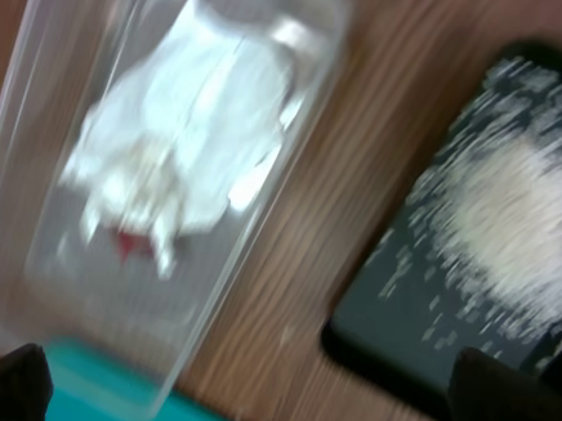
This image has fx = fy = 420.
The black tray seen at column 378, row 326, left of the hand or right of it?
right
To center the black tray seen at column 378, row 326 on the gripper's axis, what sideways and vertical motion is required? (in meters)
0.110 meters to the right, 0.164 meters down
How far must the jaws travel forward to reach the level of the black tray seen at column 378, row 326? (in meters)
about 0.214 meters
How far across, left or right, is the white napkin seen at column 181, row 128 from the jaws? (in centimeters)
5.7 centimeters to the left
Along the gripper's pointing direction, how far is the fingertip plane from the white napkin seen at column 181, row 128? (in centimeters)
about 27.2 centimeters
